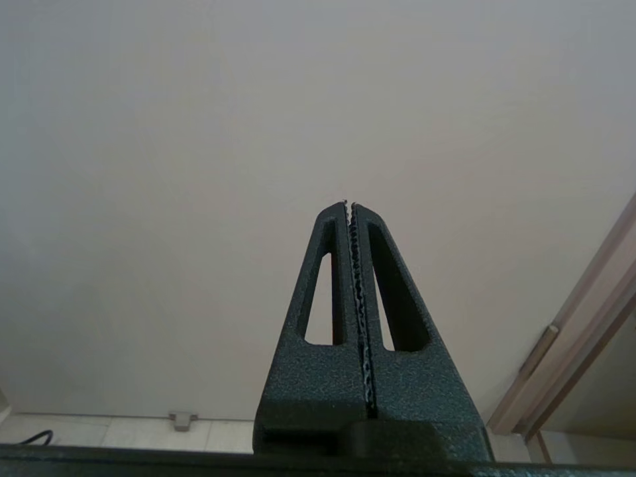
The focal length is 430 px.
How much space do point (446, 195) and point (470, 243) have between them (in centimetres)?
8.6

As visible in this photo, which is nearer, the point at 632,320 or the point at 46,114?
the point at 46,114

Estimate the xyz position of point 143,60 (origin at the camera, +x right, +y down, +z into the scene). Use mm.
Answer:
(-178, -181, 419)

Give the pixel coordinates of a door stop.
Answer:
(182, 420)

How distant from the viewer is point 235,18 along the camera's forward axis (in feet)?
1.310

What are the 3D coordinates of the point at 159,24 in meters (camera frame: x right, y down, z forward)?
(-0.154, -0.209, 0.401)

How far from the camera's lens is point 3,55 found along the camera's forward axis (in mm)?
415

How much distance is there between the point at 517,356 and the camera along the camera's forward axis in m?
0.699

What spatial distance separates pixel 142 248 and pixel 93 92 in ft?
0.685

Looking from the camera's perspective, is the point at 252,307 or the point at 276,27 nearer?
the point at 276,27

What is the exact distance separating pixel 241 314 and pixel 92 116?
1.106 ft

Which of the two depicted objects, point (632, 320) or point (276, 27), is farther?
point (632, 320)

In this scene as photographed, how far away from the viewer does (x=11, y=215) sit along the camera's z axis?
526 mm

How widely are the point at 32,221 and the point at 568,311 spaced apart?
2.495 ft

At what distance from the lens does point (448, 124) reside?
0.461 metres

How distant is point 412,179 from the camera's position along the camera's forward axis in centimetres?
50.1

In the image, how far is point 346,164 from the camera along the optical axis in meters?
0.490

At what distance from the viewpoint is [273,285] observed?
603 millimetres
